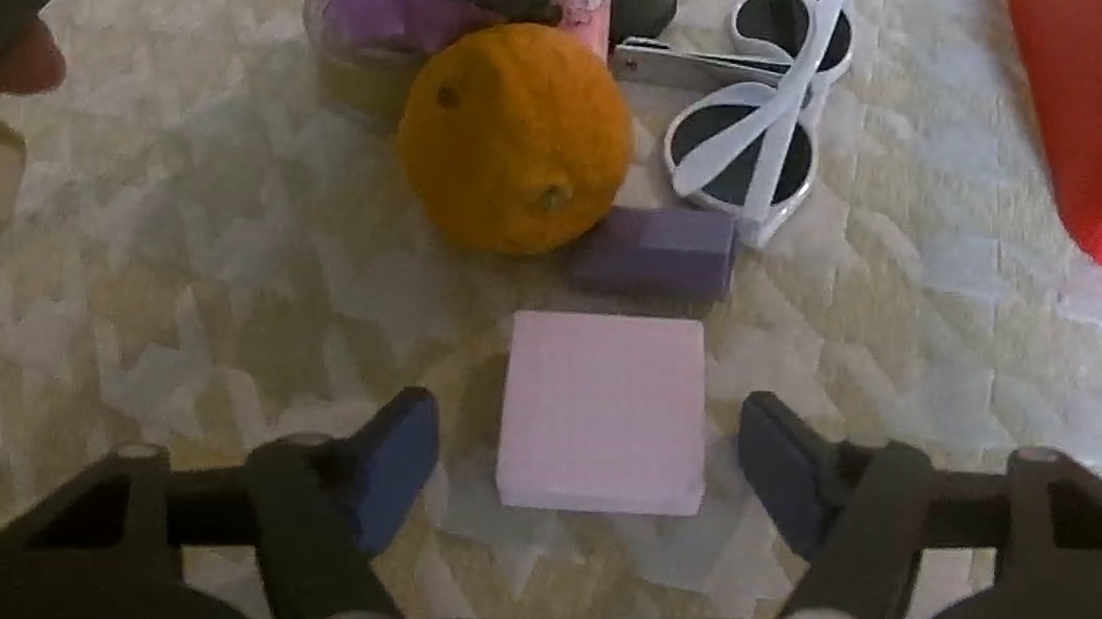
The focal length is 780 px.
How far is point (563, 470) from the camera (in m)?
0.15
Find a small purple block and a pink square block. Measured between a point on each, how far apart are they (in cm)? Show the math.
Small purple block: at (659, 251), depth ≈ 17.7 cm
Pink square block: at (606, 413), depth ≈ 15.8 cm
Difference in the image plane ≈ 3.5 cm
Depth difference = 17.7 - 15.8 = 1.9 cm
Total distance = √(difference in the image plane² + depth difference²) = √(3.5² + 1.9²) = 4.0 cm
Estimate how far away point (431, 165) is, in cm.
16.4
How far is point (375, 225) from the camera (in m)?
0.20
